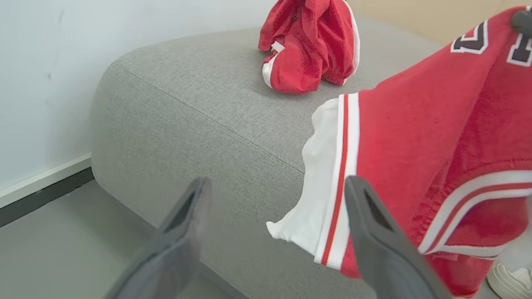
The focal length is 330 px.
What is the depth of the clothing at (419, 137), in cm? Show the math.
Actual size ≈ 13.9 cm
Edges: (358, 93), (528, 214)
Apparent size = √((528 - 358)² + (214 - 93)²) = 209 px
Distance from the camera = focal length × actual size / apparent size = 330 × 13.9 / 209 = 21.9 cm
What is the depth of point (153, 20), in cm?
67.5
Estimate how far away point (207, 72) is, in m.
0.50
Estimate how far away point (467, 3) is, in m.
1.21
